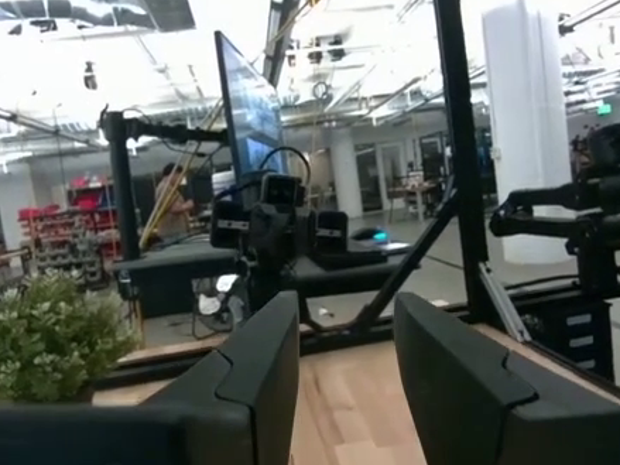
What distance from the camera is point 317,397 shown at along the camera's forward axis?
0.466m

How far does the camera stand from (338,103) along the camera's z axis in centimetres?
452.5

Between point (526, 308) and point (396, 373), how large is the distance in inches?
11.31

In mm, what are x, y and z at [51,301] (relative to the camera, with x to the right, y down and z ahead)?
(-274, 73, 479)

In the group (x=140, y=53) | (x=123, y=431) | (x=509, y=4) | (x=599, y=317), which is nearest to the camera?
(x=123, y=431)

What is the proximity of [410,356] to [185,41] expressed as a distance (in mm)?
4704

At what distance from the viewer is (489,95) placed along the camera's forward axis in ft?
10.575

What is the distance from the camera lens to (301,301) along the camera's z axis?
0.722 m

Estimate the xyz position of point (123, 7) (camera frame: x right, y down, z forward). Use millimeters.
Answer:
(-1456, -1752, 3525)

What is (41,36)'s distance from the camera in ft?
12.732

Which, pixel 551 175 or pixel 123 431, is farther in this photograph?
pixel 551 175

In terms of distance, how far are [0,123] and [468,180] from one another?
4715 millimetres

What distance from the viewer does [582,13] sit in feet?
13.395

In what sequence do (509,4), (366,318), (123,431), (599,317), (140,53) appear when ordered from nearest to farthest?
(123,431) → (366,318) → (599,317) → (509,4) → (140,53)

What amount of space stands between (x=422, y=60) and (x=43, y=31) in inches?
134.62

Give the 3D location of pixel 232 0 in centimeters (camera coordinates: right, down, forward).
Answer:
(-65.6, -195.0, 382.1)

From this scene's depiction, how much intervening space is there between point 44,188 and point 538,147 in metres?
4.273

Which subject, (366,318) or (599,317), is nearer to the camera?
(366,318)

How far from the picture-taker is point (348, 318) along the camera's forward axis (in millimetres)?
643

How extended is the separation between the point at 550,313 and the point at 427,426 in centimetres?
69.2

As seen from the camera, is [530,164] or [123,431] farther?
[530,164]

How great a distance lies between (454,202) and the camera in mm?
684

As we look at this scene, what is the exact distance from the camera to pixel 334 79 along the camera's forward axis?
4482 mm
